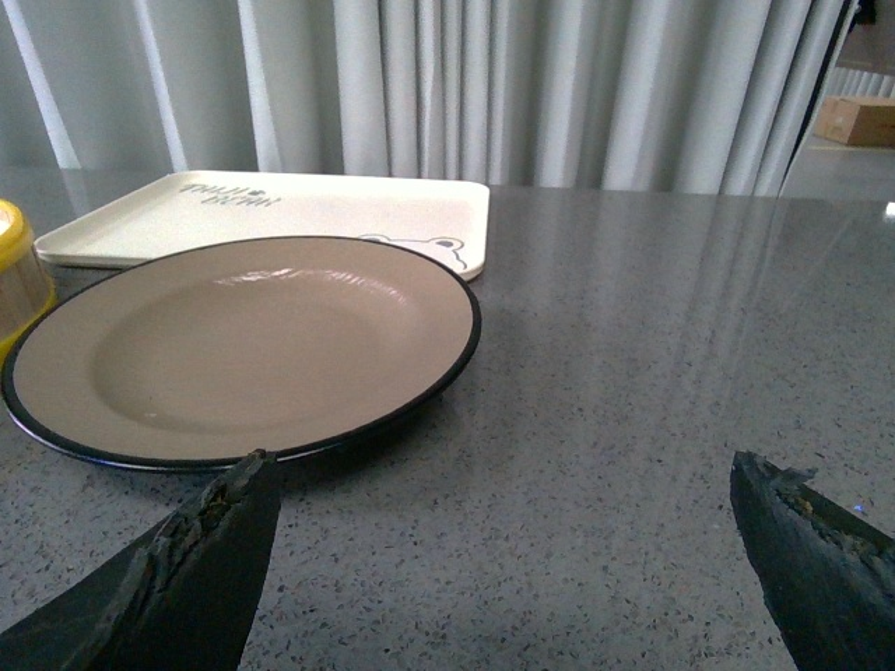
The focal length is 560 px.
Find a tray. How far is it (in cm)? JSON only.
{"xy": [197, 208], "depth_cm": 60.4}
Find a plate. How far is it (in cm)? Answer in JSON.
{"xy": [284, 345], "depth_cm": 32.1}
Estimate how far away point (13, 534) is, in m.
0.23
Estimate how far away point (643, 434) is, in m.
0.29
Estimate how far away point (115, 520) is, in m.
0.23
